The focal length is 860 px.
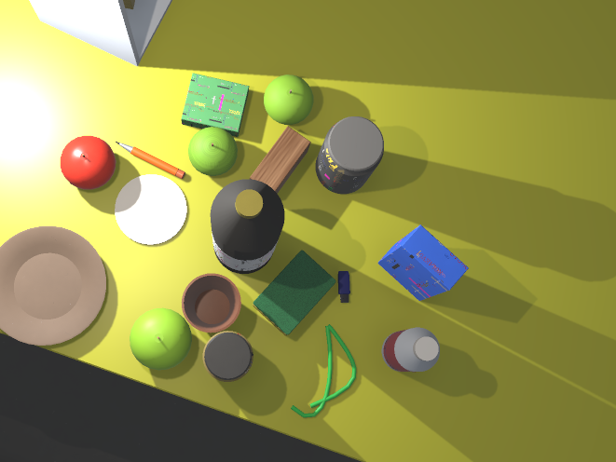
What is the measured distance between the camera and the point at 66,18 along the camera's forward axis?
1.20m

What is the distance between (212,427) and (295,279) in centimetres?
100.6

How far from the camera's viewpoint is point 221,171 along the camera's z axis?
1218mm

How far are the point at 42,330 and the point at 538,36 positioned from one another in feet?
2.82

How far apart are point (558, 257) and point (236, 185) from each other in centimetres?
54.3

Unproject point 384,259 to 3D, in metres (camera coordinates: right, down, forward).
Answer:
(0.107, 0.040, 1.209)

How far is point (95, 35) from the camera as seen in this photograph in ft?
4.00

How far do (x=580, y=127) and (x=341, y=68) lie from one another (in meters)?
0.38

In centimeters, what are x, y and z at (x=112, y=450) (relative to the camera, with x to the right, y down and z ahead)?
(-46.9, 52.6, 207.2)

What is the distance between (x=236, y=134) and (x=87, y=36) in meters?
0.26

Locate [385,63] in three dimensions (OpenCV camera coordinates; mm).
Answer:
(118, -254, 1310)

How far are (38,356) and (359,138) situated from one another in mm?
1269

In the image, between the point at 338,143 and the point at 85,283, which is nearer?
the point at 338,143

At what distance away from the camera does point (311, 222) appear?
126.0 cm

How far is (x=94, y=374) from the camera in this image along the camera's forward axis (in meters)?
2.10

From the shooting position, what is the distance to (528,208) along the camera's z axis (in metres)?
1.29

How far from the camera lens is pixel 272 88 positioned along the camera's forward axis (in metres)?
1.23

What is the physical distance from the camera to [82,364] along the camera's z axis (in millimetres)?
2097

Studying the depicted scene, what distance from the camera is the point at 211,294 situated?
1226mm
